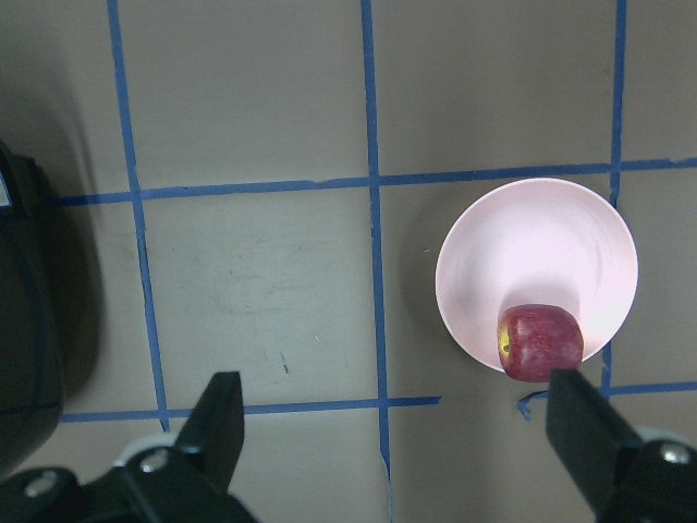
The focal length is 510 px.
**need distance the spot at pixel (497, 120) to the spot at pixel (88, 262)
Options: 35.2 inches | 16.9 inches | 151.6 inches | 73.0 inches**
16.9 inches

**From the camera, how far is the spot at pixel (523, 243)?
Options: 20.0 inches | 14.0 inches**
20.0 inches

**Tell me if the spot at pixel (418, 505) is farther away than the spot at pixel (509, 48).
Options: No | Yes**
Yes

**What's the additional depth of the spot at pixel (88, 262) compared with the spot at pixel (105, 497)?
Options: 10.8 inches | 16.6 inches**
16.6 inches

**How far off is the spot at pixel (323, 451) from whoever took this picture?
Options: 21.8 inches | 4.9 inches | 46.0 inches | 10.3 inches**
21.8 inches

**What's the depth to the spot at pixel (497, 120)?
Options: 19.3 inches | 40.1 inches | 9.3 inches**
19.3 inches

